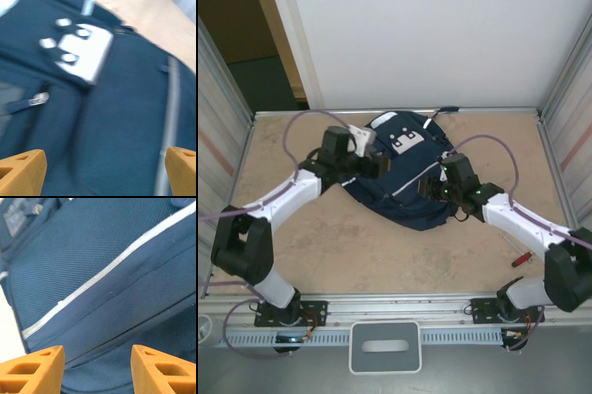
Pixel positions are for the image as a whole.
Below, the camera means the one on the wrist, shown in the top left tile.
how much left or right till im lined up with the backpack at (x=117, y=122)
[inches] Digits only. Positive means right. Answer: 0.5
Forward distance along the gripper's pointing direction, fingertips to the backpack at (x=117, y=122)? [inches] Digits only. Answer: 3.4
